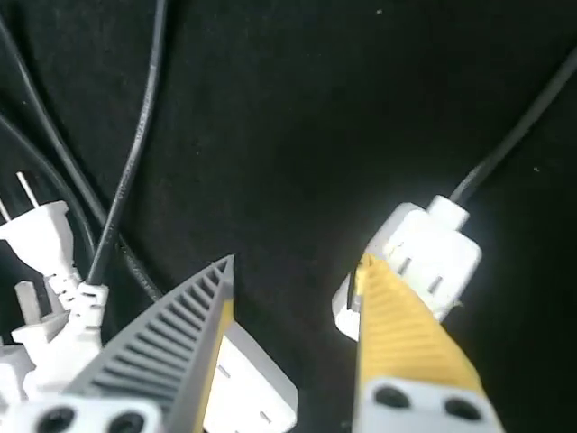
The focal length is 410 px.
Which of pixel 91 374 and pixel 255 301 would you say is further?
pixel 255 301

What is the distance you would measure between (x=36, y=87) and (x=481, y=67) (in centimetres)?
16.9

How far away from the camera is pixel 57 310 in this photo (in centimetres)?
15.7

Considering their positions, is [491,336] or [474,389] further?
[491,336]

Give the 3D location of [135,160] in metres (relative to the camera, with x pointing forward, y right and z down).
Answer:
(0.158, -0.055, -0.020)

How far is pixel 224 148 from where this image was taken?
15.8 centimetres

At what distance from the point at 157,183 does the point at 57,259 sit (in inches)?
1.80

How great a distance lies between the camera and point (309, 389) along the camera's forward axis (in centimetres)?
16.5

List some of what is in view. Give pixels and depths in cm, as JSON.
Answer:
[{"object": "white outlet socket", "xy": [433, 257], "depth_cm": 13.8}]

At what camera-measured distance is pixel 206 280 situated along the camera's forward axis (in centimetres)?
11.3

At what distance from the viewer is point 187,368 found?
8.5 centimetres

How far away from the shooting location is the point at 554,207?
150mm

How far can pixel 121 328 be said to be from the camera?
0.168 metres

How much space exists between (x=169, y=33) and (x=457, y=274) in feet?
0.443

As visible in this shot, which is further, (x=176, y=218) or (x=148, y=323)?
(x=176, y=218)

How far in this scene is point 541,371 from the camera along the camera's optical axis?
0.157 m

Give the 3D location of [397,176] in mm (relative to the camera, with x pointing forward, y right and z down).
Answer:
(154, 44, -13)
